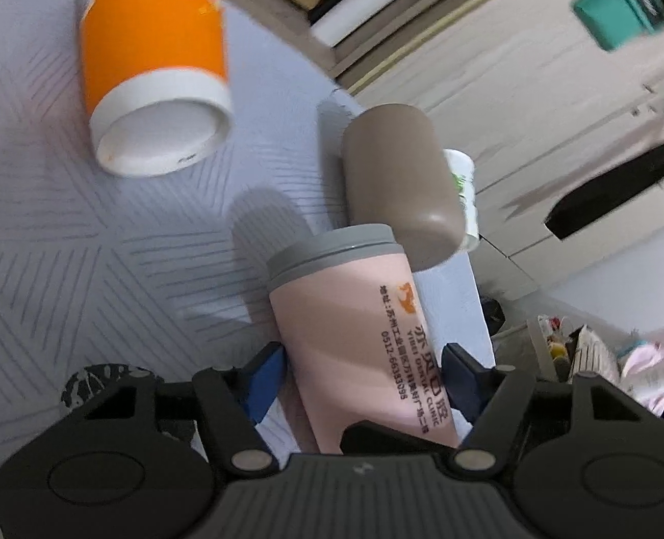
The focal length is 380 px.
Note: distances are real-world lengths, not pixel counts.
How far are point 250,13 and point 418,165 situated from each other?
1.505 ft

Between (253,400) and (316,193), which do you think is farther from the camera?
(316,193)

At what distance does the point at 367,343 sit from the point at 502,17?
1.895 feet

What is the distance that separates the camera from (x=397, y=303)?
5.41 inches

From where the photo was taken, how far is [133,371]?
120 mm

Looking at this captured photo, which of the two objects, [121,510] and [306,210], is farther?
[306,210]

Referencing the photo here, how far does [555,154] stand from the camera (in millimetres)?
697

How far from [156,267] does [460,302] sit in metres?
0.29

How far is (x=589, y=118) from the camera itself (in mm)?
605

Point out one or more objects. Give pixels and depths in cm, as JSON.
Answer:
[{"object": "brown cup", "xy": [402, 177], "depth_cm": 22.1}, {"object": "orange paper cup", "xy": [152, 75], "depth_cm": 10.7}]

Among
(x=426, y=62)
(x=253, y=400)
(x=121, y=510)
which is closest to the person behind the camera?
(x=121, y=510)

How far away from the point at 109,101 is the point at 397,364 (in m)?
0.14

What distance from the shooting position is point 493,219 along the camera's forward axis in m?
0.91

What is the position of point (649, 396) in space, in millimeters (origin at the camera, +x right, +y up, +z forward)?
(707, -294, 598)

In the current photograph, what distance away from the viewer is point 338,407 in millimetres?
133

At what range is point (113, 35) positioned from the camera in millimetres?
107

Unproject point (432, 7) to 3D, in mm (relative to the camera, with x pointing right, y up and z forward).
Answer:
(155, 426, 496)

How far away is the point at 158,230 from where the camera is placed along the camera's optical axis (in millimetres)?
151
